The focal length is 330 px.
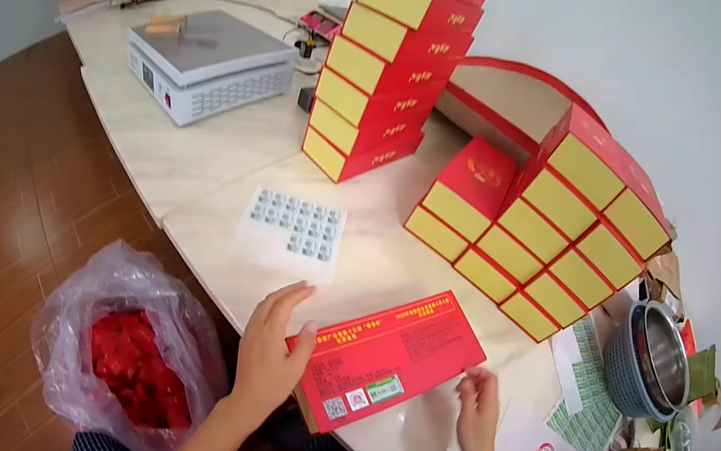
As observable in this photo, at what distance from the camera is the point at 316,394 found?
335 millimetres

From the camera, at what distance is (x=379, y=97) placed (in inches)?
21.15

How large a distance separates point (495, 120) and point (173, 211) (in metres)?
0.70

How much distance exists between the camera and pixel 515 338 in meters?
0.56

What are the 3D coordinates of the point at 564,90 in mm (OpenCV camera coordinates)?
(824, -568, 1089)

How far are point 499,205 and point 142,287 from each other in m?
0.71

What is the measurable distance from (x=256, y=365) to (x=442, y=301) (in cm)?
29.2

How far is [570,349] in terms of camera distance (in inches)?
23.16

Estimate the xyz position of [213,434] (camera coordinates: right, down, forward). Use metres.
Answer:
(-0.140, 0.194, 0.246)

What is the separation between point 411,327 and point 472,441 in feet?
0.57

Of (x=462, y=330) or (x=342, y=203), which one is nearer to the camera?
(x=462, y=330)

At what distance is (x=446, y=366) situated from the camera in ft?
1.33

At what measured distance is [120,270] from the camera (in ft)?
1.89

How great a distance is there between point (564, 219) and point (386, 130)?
44.8 centimetres

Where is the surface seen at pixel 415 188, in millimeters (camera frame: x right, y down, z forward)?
(122, -83, 732)

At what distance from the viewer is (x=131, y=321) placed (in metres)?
0.80

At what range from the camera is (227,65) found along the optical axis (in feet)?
2.09

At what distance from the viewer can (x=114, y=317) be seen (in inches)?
29.52

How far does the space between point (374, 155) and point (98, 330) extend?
0.90 m
